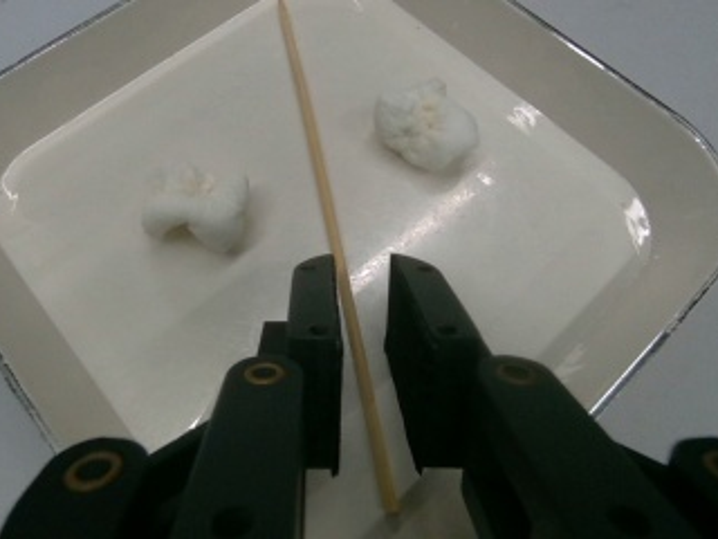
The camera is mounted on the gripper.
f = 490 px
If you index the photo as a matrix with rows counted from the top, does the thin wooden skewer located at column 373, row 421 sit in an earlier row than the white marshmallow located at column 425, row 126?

no

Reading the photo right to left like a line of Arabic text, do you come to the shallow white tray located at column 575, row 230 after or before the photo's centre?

before

